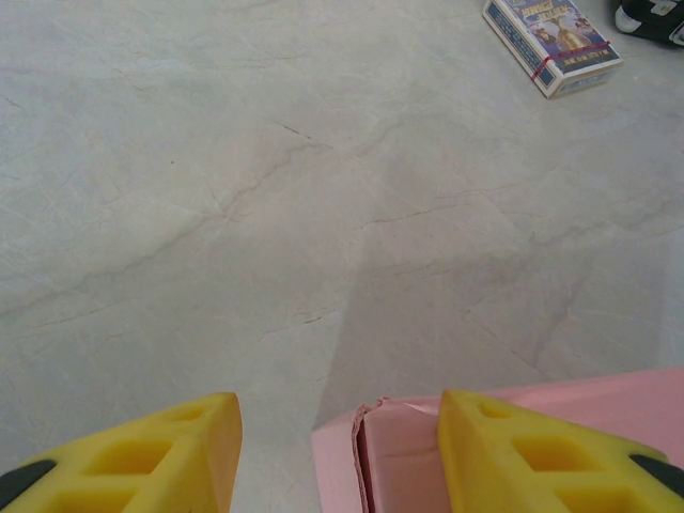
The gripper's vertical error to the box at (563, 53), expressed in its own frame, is 3 inches up.
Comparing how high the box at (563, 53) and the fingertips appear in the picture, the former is higher.
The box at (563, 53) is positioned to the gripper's right.
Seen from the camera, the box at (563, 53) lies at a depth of 11 inches.
